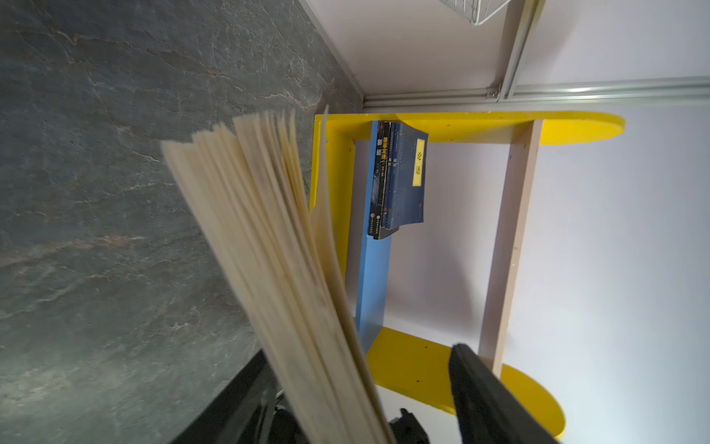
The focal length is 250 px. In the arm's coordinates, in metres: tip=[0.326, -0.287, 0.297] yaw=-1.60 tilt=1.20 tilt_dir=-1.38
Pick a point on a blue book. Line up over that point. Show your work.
Blue book: at (408, 174)
Where the gripper would land: (15, 255)
Error right in the picture ≈ 0.444 m
Error up in the picture ≈ 0.025 m
Picture right, in the arm's axes = (cos(yaw), sin(yaw)) = (cos(-1.60), sin(-1.60)) = (-0.029, -1.000)
Picture up, in the arm's axes = (-sin(yaw), cos(yaw)) = (1.000, -0.029)
Move = error right × picture right + error up × picture up = 0.444 × (-0.029, -1.000) + 0.025 × (1.000, -0.029) = (0.012, -0.445) m
New position = tip + move = (0.326, -0.287) + (0.012, -0.445) = (0.338, -0.732) m
Distance to move = √(0.012² + (-0.445)²) = 0.445 m
Lined up before the move (within 0.02 m)? 0.445 ≥ 0.02, so no
